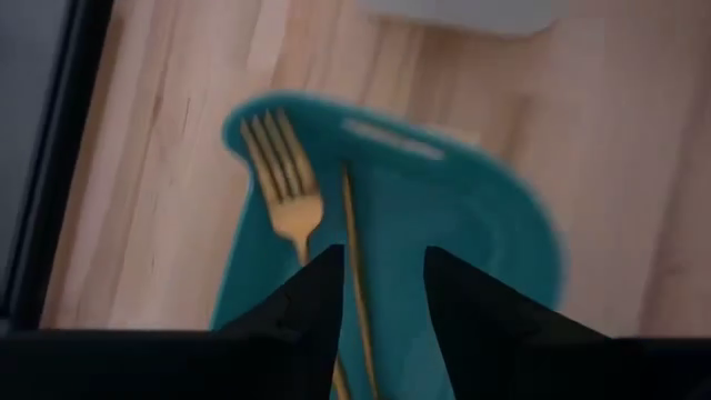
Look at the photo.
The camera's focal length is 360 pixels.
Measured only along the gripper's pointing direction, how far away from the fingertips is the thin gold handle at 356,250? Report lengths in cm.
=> 9.0 cm.
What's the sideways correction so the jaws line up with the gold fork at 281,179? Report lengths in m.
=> Left 0.045 m.
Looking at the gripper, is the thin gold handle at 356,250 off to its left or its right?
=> Left.
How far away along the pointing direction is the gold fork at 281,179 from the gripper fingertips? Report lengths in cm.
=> 6.1 cm.
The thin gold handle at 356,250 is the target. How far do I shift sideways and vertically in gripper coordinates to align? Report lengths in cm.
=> Left 1.2 cm / down 4.1 cm.
